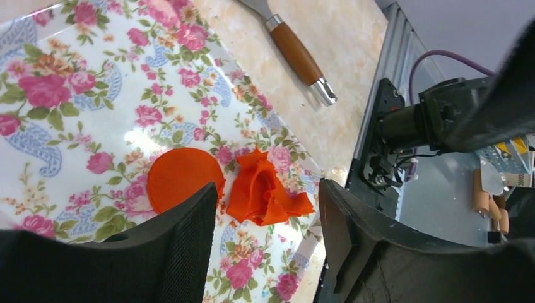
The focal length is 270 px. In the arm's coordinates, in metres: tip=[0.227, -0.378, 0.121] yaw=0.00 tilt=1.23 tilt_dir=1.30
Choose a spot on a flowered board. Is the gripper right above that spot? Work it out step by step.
Flowered board: pixel (127, 88)
Going straight down, the gripper lands at: (198, 200)
Error right in the image ≈ -0.066 m
Error up in the image ≈ 0.083 m
Image right, in the arm's axes = (cos(yaw), sin(yaw)) = (cos(0.00), sin(0.00)) = (1.000, 0.000)
Image up, in the arm's axes = (-sin(yaw), cos(yaw)) = (0.000, 1.000)
Move = error right * image right + error up * image up = -0.066 * (1.000, 0.000) + 0.083 * (0.000, 1.000) = (-0.066, 0.083) m
New position = tip + move = (0.227, -0.378) + (-0.066, 0.083) = (0.161, -0.295) m
Length of the move = sqrt((-0.066)^2 + 0.083^2) = 0.106 m
Lined up (within 0.02 m)? 0.106 >= 0.02, so no
